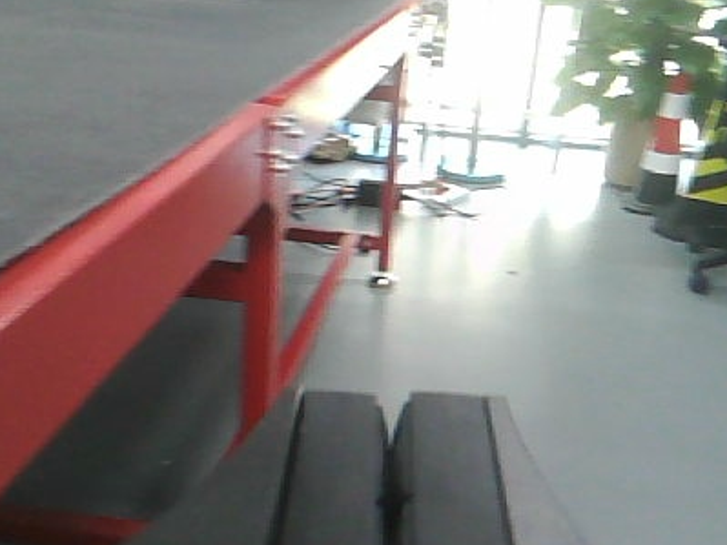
1. The spot at pixel (465,385) closer than the spot at pixel (563,299)? Reply YES or NO.
YES
2. How far from the camera would you say the spot at pixel (61,81) is?
0.99m
3. What's the camera's distance to the spot at pixel (589,418)?
1.91m
